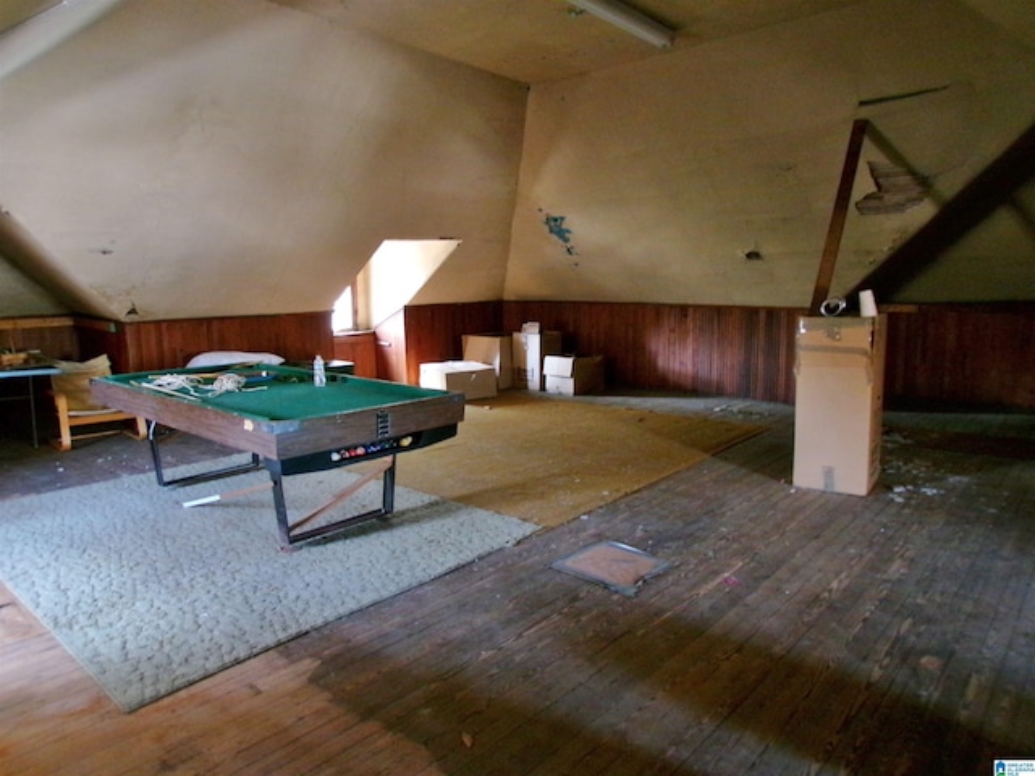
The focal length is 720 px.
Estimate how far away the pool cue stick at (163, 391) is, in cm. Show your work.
Endpoints: (131, 381), (196, 399)
Actual size ≈ 36.1 cm
Apparent size = √((196 − 131)² + (399 − 381)²) = 67 px
Depth = focal length × actual size ÷ apparent size = 720 × 36.1 ÷ 67 = 387.9 cm
